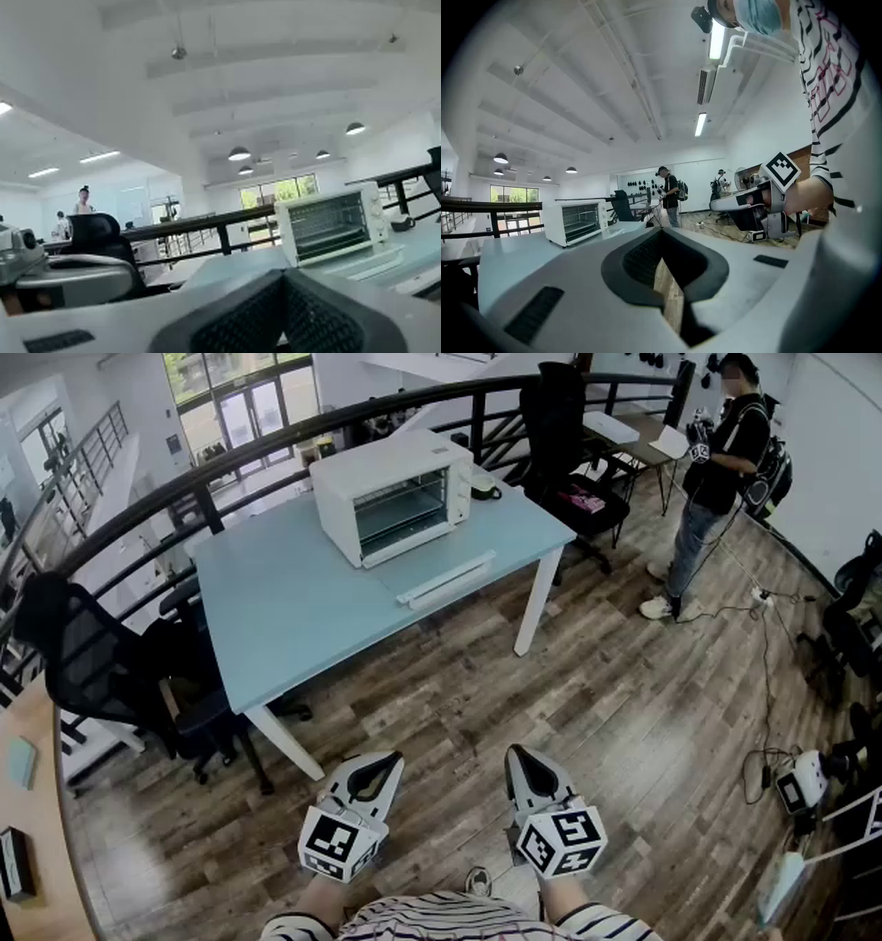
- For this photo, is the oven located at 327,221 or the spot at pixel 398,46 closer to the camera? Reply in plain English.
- Between the oven located at 327,221 and the spot at pixel 398,46, the one more in the foreground is the oven located at 327,221.
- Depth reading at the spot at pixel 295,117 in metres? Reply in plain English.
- Judging by eye, the spot at pixel 295,117 is 5.39 m from the camera.
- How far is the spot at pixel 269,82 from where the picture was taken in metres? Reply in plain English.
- From where the picture was taken, the spot at pixel 269,82 is about 4.37 m away.
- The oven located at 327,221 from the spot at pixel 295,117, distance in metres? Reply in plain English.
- The distance separating the oven located at 327,221 and the spot at pixel 295,117 is roughly 5.00 m.
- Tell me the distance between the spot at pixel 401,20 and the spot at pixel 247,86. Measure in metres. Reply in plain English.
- From the spot at pixel 401,20 to the spot at pixel 247,86 it is 3.38 m.
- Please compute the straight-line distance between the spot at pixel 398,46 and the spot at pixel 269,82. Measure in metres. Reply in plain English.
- The 3D distance between the spot at pixel 398,46 and the spot at pixel 269,82 comes to 3.00 m.
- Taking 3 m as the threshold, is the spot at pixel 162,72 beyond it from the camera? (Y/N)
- Y
